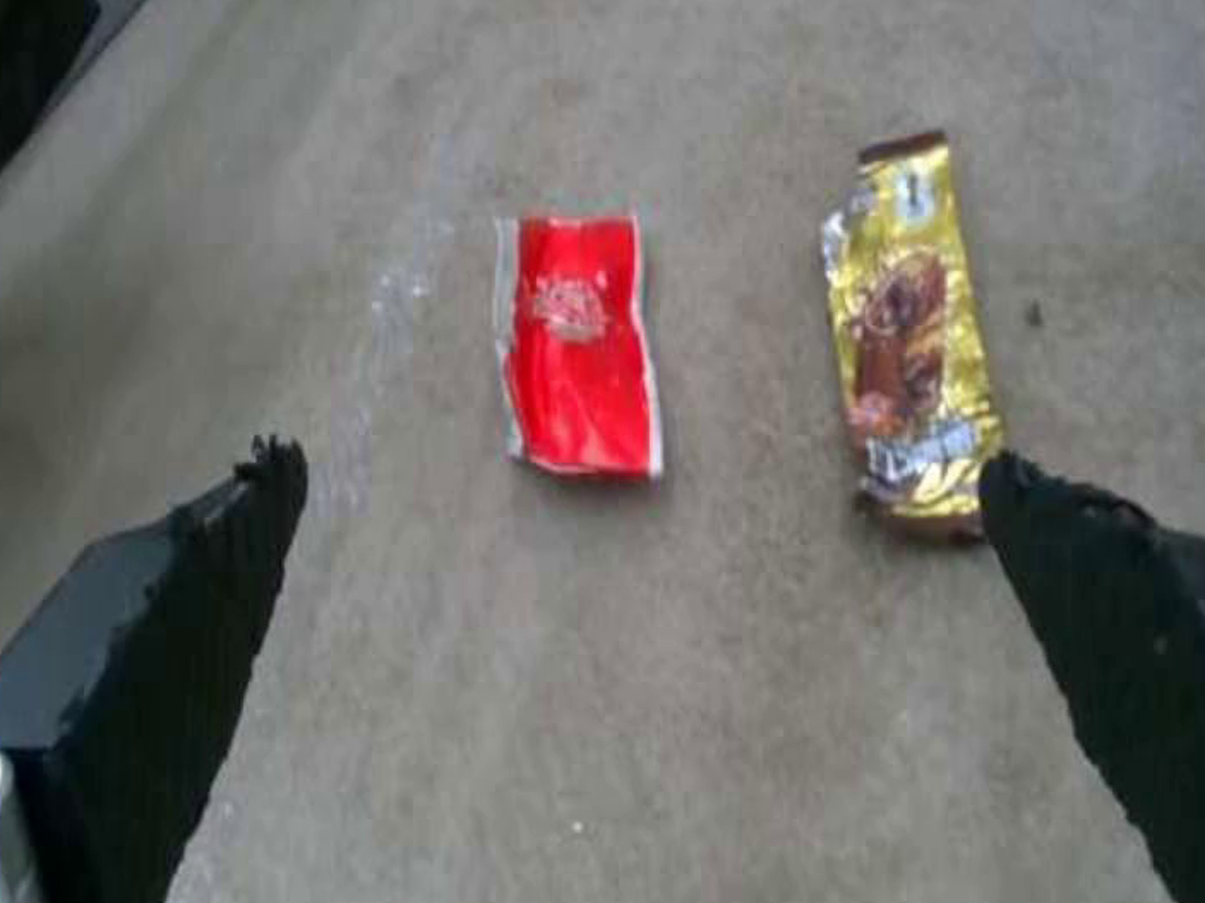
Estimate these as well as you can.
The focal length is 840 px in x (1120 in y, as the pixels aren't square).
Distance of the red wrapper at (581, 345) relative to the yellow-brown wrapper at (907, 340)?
17.4 cm or so.
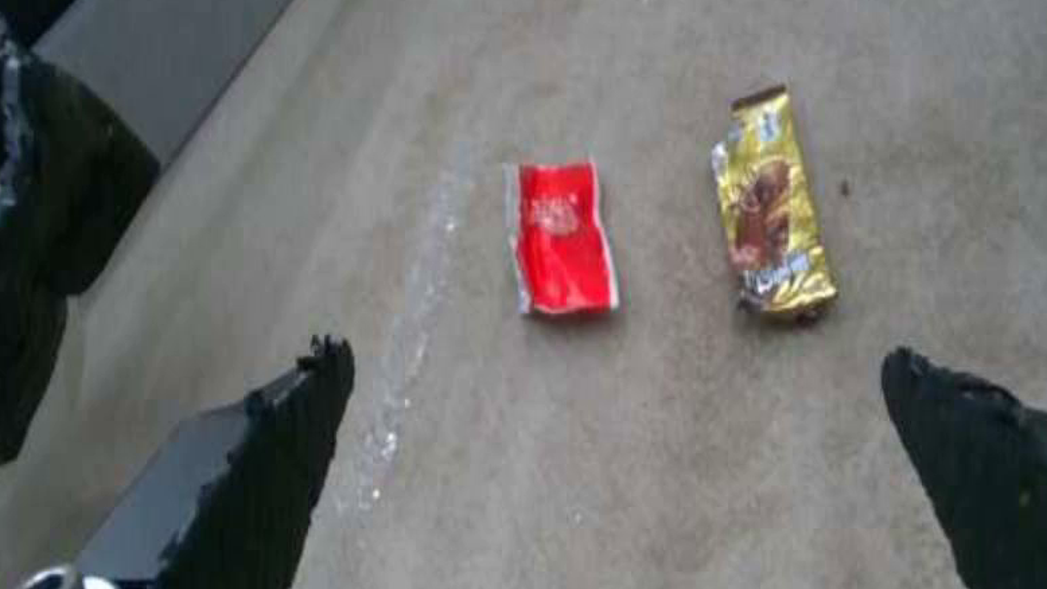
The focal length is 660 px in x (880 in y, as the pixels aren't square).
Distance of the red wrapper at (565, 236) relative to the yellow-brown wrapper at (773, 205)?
17.7 cm or so.
